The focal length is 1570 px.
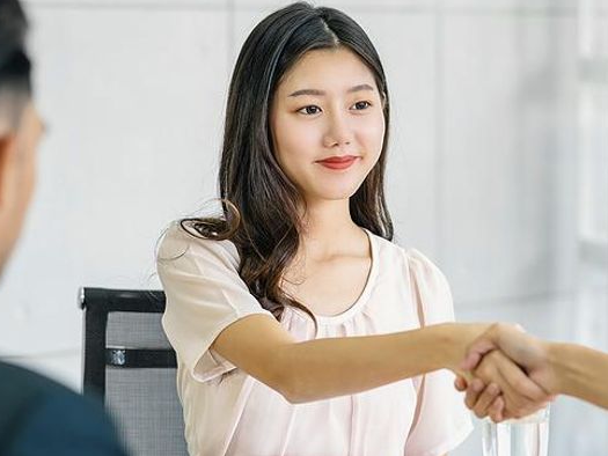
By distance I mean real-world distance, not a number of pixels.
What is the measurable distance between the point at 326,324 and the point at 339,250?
0.17 meters

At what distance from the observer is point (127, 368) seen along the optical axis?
8.49ft

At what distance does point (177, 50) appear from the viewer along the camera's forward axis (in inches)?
144

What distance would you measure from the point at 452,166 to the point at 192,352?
68.8 inches

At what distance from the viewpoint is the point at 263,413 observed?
2493 mm

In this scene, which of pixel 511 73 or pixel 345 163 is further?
pixel 511 73

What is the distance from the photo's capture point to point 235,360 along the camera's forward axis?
245cm

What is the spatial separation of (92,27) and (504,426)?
5.88 ft

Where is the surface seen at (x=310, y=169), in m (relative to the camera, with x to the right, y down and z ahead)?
(0.01, -0.10, 2.61)

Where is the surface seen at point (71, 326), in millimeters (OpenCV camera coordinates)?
(-521, 222, 3538)

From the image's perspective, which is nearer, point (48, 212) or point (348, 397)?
point (348, 397)

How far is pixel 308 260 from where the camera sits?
8.67 feet

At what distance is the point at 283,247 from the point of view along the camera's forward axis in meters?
2.60

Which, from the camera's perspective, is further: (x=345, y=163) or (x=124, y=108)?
(x=124, y=108)

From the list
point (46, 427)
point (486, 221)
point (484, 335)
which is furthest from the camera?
point (486, 221)

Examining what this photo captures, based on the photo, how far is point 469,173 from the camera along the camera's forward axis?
4.10 m

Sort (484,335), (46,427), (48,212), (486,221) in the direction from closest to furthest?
(46,427) < (484,335) < (48,212) < (486,221)

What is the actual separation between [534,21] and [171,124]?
1080 millimetres

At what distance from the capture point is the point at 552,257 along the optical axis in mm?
4259

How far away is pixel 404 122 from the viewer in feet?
13.1

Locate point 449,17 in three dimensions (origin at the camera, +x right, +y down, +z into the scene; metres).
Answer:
(0.37, -0.54, 4.04)

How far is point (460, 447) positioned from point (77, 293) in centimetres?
115

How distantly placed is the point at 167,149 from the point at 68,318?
457mm
